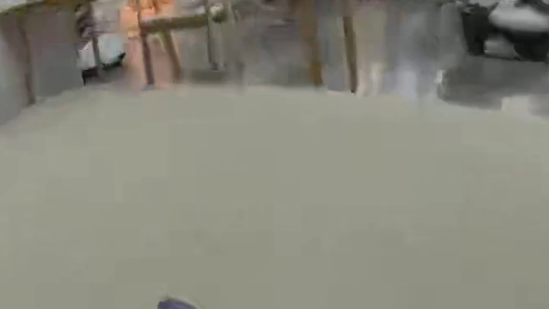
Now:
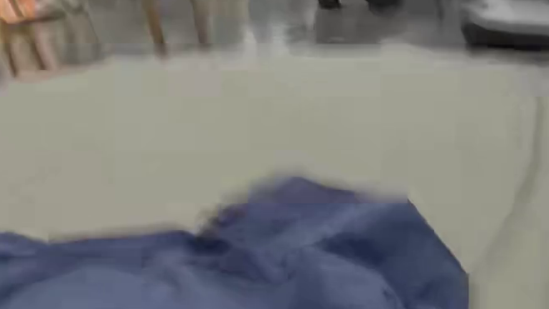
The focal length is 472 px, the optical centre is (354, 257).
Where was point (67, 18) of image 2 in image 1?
[208, 26]
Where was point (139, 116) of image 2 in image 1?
[332, 170]
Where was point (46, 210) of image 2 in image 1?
[225, 292]
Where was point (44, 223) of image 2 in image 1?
out of view
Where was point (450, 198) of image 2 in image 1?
out of view
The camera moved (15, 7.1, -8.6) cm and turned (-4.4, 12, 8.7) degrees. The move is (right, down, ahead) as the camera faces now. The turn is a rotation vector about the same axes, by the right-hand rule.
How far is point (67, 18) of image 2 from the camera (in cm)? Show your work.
In image 1: (208, 26)
Lens distortion: too large to triangulate
Estimated depth: about 228.3 cm
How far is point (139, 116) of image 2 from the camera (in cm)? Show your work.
In image 1: (332, 170)
Lens distortion: too large to triangulate
Estimated depth: about 60.7 cm
